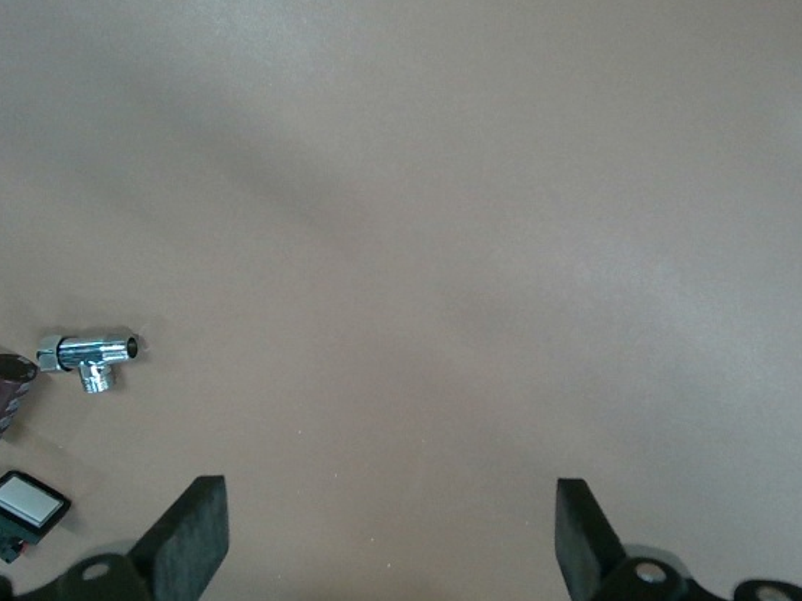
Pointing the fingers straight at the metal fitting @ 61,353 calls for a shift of 22.9 cm left and 0.9 cm up.
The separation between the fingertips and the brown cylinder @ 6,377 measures 33.4 cm.
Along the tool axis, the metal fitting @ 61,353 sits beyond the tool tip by 20.0 cm.
